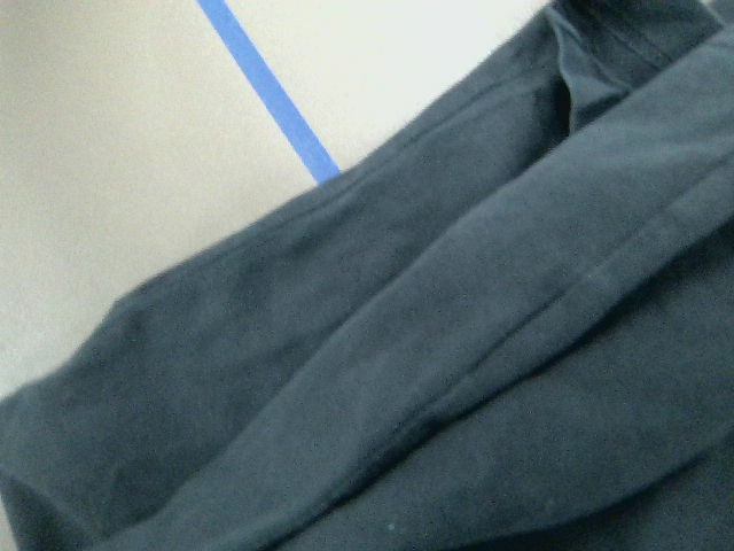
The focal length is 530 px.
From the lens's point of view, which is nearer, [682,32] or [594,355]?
[594,355]

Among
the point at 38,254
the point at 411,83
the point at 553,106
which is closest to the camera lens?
the point at 553,106

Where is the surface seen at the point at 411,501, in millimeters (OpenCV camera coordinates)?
(11, 60, 140)

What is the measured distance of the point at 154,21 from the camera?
23.8 cm

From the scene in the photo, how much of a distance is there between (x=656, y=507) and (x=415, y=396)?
76 mm

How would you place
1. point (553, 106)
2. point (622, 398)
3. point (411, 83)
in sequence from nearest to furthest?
point (622, 398) < point (553, 106) < point (411, 83)

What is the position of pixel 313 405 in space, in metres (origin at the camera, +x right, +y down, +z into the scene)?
(-0.016, 0.039, 0.155)

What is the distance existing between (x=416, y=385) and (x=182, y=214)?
0.412 ft

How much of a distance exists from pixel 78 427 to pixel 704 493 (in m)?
0.192

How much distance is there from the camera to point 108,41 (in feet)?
0.794

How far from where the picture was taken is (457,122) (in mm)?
171

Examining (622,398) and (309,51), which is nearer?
(622,398)

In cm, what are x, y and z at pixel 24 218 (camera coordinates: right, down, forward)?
(-15.1, -2.4, 23.3)

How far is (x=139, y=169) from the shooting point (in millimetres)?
224

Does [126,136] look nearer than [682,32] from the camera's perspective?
No

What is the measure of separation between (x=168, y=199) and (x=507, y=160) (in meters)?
0.136

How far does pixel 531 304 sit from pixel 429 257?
31 mm

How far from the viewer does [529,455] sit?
0.141 meters

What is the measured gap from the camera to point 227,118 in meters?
0.218

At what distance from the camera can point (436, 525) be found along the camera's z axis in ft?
0.453

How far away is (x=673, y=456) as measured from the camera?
14.6cm

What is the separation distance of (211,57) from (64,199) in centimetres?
8.8

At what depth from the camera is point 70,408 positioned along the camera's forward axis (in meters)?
0.176
